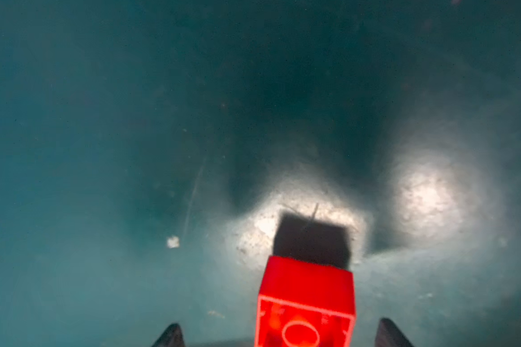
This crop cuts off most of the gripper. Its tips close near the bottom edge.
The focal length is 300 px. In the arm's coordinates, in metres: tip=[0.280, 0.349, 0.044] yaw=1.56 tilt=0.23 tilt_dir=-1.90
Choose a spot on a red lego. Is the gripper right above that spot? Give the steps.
Red lego: at (305, 305)
Spot straight below the gripper: (276, 313)
Error right in the image ≈ 0.010 m
Error up in the image ≈ 0.009 m
Image right, in the arm's axes = (cos(yaw), sin(yaw)) = (cos(1.56), sin(1.56)) = (0.011, 1.000)
Image up, in the arm's axes = (-sin(yaw), cos(yaw)) = (-1.000, 0.011)
Move = error right × image right + error up × image up = 0.010 × (0.011, 1.000) + 0.009 × (-1.000, 0.011) = (-0.009, 0.010) m
Target = tip + move = (0.280, 0.349) + (-0.009, 0.010) = (0.271, 0.359) m
Length of the move = √((-0.009)² + 0.010²) = 0.013 m
Lined up (within 0.02 m)? 0.013 < 0.02, so yes
